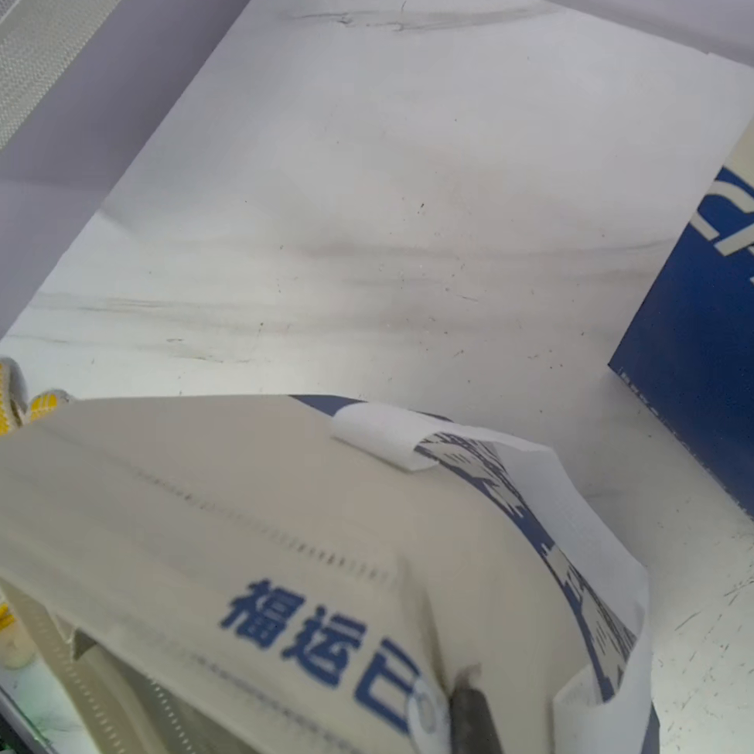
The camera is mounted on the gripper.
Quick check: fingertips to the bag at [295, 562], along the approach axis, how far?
Around 0.8 cm to go.
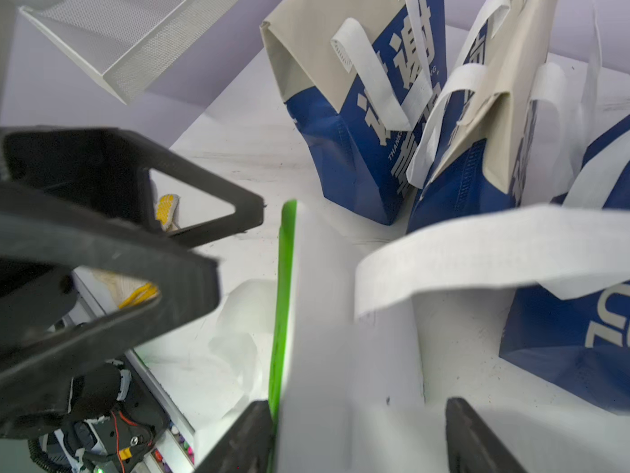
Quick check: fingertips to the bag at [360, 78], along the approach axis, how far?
Around 23.5 cm to go.
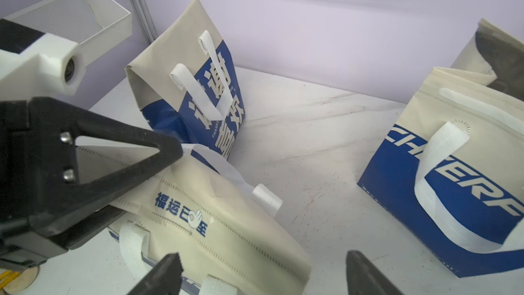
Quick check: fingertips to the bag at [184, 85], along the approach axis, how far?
Around 26.0 cm to go.
